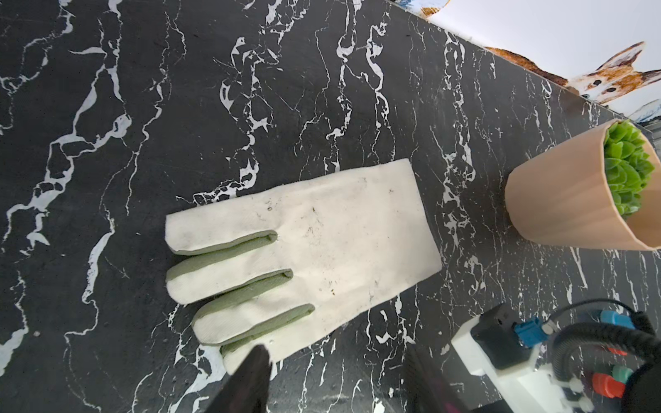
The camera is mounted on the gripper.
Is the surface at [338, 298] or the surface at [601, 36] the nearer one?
surface at [338, 298]

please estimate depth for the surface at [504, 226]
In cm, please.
37.5

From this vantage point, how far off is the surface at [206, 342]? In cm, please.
21.1

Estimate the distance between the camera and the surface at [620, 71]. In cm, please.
49.3

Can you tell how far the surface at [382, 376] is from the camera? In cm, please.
27.5

